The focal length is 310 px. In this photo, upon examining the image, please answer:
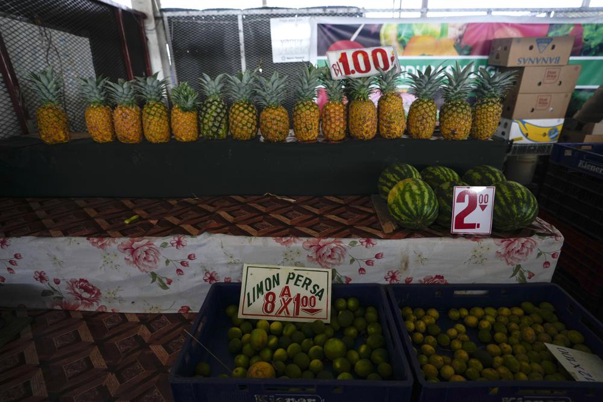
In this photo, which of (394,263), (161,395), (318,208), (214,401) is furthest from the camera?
(318,208)

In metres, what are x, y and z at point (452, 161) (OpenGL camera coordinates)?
(1.08, 0.29, -2.24)

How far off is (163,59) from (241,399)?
564 cm

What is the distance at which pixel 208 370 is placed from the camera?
4.50 feet

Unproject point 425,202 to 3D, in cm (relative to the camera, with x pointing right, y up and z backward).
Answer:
(69, -1, -173)

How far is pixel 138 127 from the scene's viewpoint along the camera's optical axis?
7.20 feet

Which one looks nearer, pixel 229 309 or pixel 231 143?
pixel 229 309

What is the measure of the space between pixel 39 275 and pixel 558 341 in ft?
9.65

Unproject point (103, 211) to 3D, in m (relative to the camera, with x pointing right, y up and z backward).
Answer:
(-1.41, -0.07, -2.22)

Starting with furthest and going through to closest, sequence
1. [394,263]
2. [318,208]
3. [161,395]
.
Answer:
[318,208]
[394,263]
[161,395]

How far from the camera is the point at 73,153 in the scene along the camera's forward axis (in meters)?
2.28

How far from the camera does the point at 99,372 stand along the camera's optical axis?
165 centimetres

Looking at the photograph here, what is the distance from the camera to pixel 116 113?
2.12 m

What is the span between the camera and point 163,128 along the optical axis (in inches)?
85.7

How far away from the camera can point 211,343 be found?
1.60 metres

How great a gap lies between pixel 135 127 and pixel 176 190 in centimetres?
53

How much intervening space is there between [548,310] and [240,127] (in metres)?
2.10

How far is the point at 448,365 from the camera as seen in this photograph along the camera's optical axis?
1.36 metres

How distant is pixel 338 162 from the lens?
2.25 meters

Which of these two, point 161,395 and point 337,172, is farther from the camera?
point 337,172

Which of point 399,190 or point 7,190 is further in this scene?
point 7,190

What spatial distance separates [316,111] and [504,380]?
68.6 inches

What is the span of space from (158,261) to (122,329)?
49 cm
